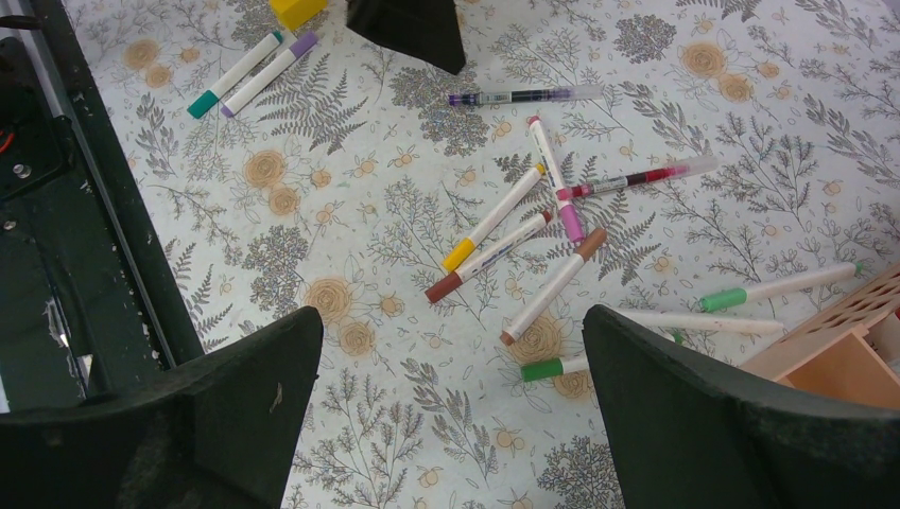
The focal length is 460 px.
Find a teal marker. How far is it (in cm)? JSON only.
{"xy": [732, 297], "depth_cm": 35.0}
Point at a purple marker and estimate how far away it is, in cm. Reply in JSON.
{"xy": [289, 57], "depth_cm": 46.1}
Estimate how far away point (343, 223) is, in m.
0.406
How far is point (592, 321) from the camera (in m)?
0.140
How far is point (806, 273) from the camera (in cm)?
35.3
